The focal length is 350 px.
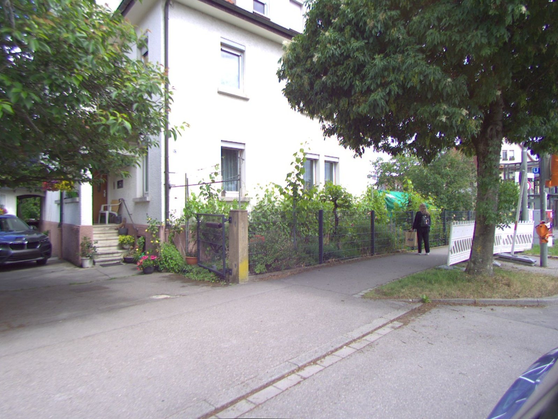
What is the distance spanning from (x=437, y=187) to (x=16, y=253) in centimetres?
2129

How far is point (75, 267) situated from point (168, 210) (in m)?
3.18

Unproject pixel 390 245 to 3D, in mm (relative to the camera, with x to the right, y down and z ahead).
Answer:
(3529, 1092, 11364)

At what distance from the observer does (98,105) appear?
146 inches

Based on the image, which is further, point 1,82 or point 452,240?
point 452,240

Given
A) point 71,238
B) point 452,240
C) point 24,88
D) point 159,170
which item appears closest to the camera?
point 24,88

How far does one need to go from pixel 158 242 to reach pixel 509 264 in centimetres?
929

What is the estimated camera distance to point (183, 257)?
29.4 ft

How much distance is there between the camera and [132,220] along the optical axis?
36.0 ft

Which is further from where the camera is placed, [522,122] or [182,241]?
[182,241]

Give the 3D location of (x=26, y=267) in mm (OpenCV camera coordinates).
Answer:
(-7427, 1650, 9664)

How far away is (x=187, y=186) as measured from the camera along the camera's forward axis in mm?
9261

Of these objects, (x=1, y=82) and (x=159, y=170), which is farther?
(x=159, y=170)

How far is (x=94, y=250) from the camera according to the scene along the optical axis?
1019 cm

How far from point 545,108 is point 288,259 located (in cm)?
562

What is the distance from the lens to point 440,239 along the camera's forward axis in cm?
1362

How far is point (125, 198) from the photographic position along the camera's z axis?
11553 millimetres

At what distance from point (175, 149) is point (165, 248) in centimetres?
269

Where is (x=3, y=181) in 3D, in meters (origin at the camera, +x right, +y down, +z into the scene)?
(-5.44, -0.54, 6.43)

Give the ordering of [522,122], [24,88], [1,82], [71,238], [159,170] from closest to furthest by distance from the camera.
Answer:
[1,82]
[24,88]
[522,122]
[159,170]
[71,238]

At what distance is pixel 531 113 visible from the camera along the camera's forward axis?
6772mm

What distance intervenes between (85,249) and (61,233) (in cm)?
295

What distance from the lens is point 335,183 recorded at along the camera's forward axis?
12022 millimetres
